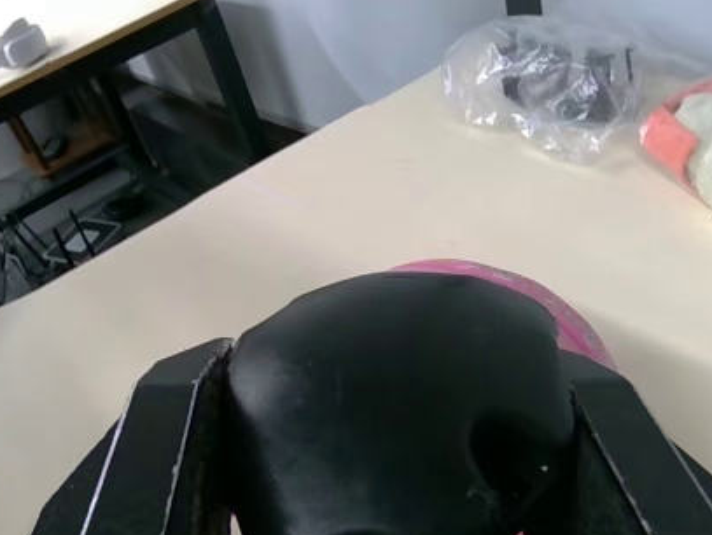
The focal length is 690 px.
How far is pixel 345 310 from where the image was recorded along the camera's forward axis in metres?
0.08

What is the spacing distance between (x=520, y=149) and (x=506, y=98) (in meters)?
0.06

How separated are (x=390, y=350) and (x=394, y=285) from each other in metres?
0.01

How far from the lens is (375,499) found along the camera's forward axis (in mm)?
64

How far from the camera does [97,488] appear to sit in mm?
60

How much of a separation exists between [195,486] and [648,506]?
42 millimetres

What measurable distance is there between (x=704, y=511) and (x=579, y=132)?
0.64m

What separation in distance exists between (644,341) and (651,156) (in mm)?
237

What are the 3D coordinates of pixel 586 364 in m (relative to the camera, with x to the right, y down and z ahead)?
(0.027, 0.012, 0.081)

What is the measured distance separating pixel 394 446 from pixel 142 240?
0.75 m

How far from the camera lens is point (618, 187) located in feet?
2.03

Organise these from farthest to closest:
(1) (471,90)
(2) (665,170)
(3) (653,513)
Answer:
(1) (471,90) > (2) (665,170) > (3) (653,513)

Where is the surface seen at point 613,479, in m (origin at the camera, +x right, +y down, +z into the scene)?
(0.024, 0.020, 0.065)

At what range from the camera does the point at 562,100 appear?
2.217ft

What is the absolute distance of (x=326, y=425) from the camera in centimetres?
7.0

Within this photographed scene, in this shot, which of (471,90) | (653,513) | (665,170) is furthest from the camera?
(471,90)

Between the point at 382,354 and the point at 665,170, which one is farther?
the point at 665,170

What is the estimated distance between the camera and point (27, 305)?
720 mm

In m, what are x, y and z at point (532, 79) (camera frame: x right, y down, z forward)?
(0.174, -0.185, 0.704)

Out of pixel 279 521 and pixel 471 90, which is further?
pixel 471 90

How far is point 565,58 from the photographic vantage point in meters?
0.69

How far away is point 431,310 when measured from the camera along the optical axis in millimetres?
79

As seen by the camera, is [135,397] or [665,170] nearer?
[135,397]
